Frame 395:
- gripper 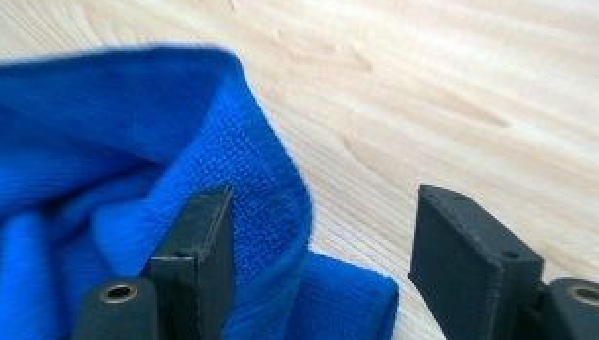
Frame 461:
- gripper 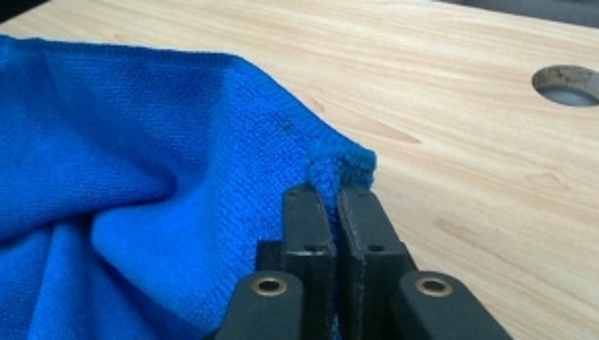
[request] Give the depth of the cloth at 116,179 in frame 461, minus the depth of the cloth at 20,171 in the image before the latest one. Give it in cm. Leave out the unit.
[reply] 5.2
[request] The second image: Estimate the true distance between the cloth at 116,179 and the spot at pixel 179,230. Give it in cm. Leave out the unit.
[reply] 4.8
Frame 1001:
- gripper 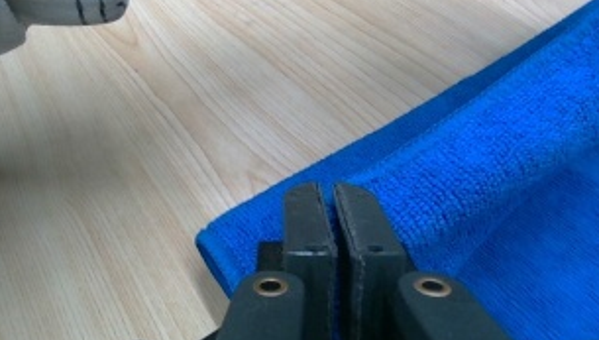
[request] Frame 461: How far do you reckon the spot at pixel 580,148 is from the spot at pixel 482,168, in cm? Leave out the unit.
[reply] 6.0
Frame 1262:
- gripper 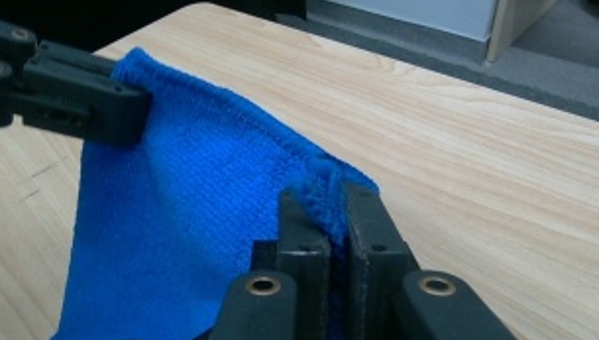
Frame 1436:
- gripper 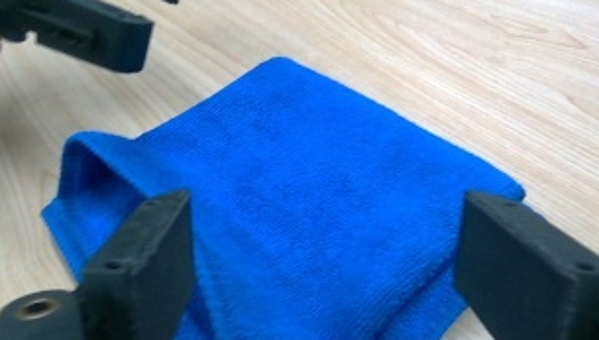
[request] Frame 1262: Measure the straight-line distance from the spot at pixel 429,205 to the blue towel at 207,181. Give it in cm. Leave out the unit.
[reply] 17.4
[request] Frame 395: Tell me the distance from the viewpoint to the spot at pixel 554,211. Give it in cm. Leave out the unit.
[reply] 17.1
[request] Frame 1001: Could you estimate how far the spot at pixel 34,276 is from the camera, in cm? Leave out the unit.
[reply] 17.5
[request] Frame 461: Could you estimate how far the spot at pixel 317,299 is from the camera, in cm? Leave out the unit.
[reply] 7.6
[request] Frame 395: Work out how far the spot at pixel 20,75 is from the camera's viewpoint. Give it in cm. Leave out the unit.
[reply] 13.1
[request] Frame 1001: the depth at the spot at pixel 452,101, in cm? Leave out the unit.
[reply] 22.8
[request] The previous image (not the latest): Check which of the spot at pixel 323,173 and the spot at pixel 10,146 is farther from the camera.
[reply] spot at pixel 10,146
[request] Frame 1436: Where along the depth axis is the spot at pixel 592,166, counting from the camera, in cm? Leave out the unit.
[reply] 19.5
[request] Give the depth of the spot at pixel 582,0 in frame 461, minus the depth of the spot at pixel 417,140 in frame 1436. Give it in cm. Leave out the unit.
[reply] 136.9
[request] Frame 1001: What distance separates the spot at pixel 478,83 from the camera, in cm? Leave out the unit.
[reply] 23.6
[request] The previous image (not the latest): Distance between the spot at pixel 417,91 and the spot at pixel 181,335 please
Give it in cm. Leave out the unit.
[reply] 28.6
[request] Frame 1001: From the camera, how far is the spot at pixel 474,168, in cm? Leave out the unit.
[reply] 13.0
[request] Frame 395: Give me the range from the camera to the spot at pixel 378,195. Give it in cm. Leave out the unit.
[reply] 18.0
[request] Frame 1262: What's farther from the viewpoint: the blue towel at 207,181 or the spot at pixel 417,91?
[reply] spot at pixel 417,91
